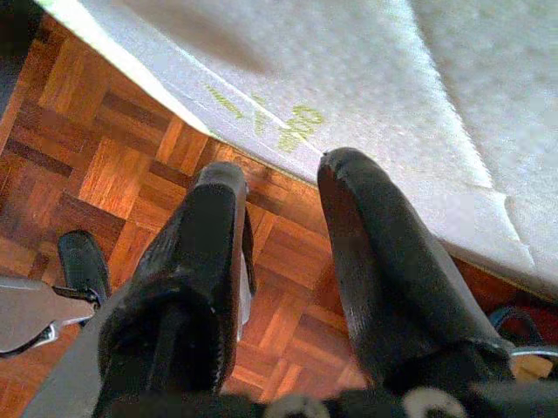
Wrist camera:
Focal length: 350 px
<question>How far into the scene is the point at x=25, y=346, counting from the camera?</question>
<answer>Approx. 416 mm</answer>
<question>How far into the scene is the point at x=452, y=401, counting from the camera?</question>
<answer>Approx. 59 mm</answer>
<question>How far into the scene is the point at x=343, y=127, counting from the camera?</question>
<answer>Approx. 153 mm</answer>
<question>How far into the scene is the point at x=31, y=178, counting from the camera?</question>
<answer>Approx. 675 mm</answer>
